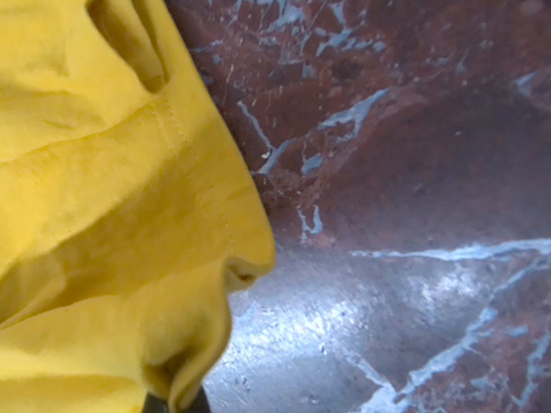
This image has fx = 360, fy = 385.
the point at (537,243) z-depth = 13 cm
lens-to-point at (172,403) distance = 8 cm
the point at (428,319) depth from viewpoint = 14 cm
